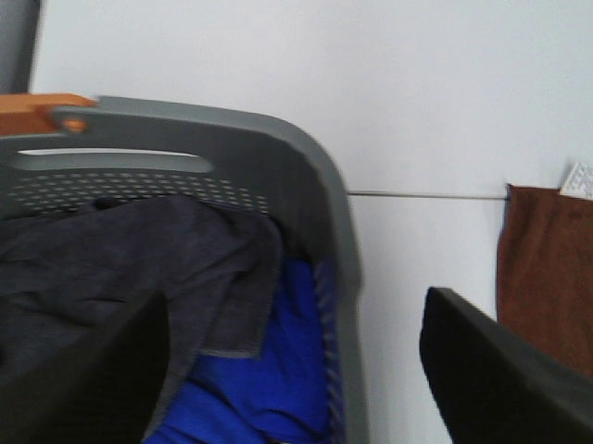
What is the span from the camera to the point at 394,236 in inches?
15.13

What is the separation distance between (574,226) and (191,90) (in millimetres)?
352

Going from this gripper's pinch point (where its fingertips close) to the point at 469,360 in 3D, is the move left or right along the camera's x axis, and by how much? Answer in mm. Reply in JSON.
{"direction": "right", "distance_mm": 36}

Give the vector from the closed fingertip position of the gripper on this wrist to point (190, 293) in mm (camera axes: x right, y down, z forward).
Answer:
(-70, 30, 186)

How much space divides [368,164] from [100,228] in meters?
0.221

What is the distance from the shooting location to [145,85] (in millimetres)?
426

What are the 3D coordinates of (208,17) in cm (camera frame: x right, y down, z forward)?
(-8.2, -17.8, 44.2)

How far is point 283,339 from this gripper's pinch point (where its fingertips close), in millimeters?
207

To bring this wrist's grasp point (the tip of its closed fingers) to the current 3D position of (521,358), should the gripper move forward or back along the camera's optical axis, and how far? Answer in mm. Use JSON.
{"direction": "back", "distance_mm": 37}

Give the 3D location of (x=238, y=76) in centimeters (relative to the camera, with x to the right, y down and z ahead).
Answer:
(-5.2, -11.7, 42.5)

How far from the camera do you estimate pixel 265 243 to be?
1.099ft

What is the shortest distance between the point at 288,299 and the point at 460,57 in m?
0.271

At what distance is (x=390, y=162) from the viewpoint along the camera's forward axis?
0.400m

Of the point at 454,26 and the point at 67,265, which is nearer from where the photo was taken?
the point at 67,265

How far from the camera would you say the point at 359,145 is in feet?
1.326

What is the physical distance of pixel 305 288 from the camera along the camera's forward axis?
332 mm

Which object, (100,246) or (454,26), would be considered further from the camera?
(454,26)

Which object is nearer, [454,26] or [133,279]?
[133,279]

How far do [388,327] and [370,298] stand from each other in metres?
0.027

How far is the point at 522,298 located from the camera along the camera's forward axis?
0.370 meters

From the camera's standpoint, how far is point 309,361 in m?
0.315

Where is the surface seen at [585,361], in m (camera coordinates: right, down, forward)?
(0.225, 0.124, 0.357)

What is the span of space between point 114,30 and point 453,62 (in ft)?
1.049

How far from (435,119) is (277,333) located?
0.761ft

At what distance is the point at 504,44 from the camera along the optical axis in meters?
0.423
